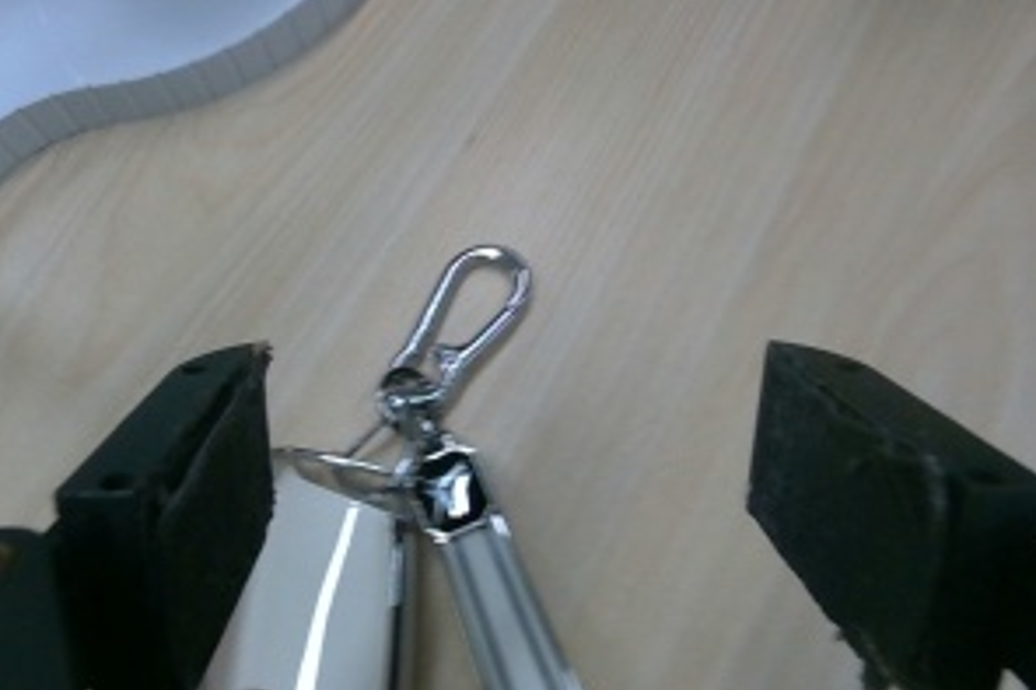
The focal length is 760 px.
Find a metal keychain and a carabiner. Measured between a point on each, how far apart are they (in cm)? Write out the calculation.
Metal keychain: pixel (432, 488), depth ~ 16.8 cm
Carabiner: pixel (432, 362), depth ~ 18.7 cm
Offset in the image plane ~ 2.7 cm
Depth offset = 18.7 - 16.8 = 1.9 cm
Distance = sqrt(offset in the image plane**2 + depth offset**2) = sqrt(2.7**2 + 1.9**2) = 3.3 cm
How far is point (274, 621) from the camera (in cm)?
15.6
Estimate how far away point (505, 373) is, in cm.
18.5
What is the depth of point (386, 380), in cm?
18.4
